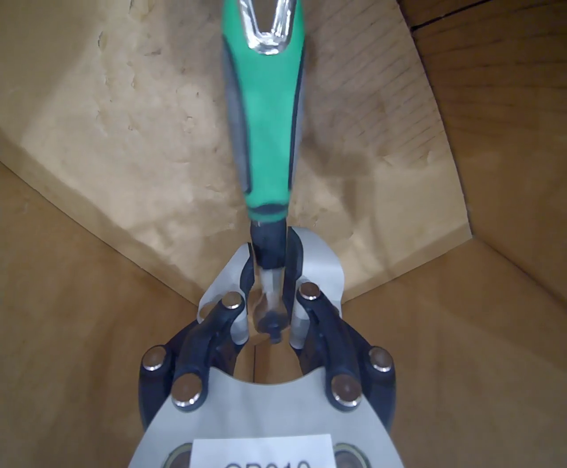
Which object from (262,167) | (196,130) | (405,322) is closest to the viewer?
(262,167)

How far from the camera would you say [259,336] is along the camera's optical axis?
0.714ft

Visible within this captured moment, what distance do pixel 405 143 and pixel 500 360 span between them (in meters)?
0.133

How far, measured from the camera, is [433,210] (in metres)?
0.150

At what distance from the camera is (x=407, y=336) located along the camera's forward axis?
0.485 feet

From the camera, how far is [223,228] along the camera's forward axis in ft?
0.506

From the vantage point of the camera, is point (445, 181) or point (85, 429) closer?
point (85, 429)

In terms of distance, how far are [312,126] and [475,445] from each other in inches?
7.25

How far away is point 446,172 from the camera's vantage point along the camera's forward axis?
0.441 ft

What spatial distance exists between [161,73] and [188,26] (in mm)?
26

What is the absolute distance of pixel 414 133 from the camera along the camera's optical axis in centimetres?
12.1

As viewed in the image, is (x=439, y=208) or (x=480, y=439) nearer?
(x=480, y=439)

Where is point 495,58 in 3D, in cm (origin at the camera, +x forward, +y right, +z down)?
(6.6, 7.9, -6.4)

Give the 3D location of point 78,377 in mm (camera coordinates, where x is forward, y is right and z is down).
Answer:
(103, -102, 73)

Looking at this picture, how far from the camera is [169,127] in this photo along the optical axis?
4.58 inches

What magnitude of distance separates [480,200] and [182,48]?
192 mm

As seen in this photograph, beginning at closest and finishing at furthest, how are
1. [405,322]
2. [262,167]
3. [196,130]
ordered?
1. [262,167]
2. [196,130]
3. [405,322]

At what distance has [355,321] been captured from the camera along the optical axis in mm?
179

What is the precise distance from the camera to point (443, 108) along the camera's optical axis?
0.109 meters

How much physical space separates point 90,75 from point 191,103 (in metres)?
0.052

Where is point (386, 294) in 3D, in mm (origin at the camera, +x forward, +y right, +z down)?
(180, 92, 52)

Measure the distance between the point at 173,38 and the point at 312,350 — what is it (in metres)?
0.149

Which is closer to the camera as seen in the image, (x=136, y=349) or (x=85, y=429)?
(x=85, y=429)
